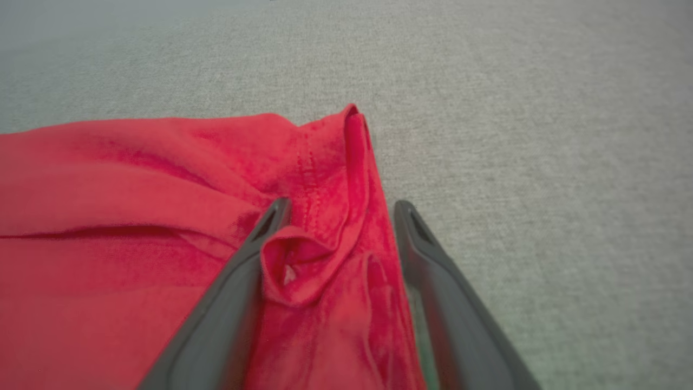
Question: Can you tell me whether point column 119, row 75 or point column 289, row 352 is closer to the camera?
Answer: Point column 289, row 352.

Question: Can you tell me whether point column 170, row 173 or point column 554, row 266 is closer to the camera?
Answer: Point column 554, row 266.

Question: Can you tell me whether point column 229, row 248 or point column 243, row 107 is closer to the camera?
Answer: Point column 229, row 248.

